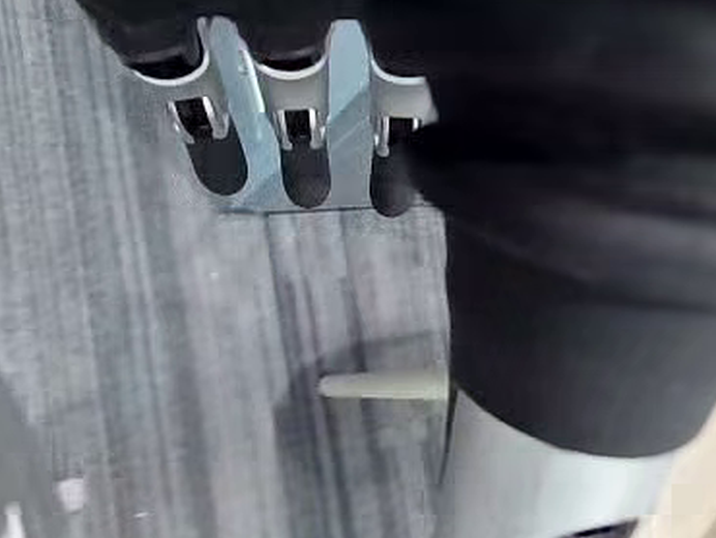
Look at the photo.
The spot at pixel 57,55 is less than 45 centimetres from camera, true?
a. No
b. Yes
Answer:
a.
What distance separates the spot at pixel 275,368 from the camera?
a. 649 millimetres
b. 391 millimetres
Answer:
a.
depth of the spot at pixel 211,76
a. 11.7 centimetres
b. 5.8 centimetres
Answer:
a.
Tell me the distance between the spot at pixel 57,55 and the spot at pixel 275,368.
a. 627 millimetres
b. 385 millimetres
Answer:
b.
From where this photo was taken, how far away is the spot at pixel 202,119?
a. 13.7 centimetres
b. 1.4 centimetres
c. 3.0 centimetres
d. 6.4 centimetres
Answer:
a.
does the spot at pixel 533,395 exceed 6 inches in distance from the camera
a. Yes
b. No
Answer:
b.
